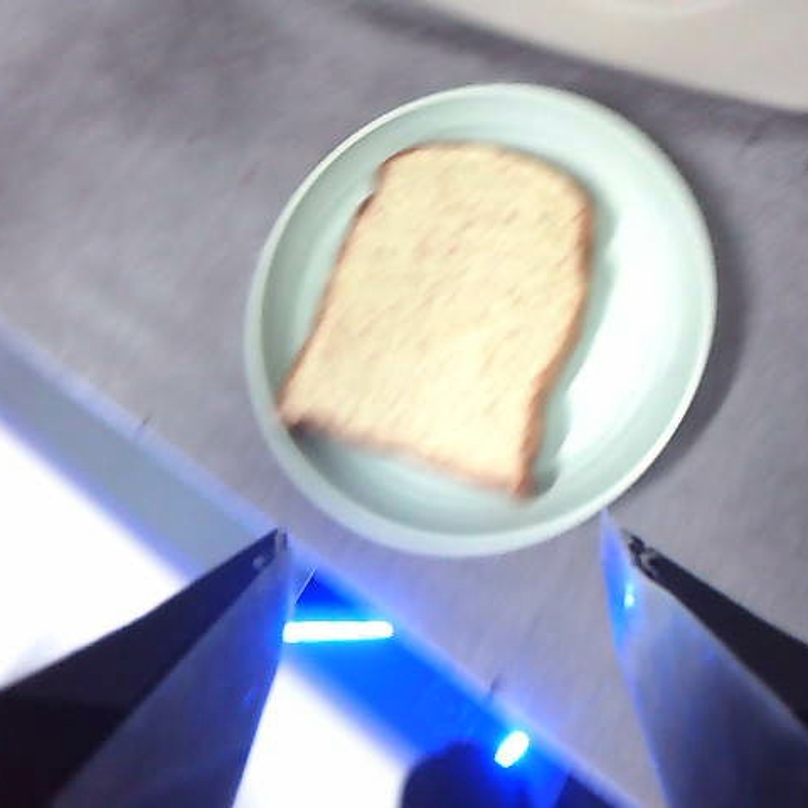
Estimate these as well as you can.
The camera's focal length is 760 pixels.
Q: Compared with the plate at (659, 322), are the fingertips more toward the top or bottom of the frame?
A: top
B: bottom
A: B: bottom
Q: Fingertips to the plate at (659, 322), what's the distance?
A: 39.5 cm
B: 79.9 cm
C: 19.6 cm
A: C: 19.6 cm
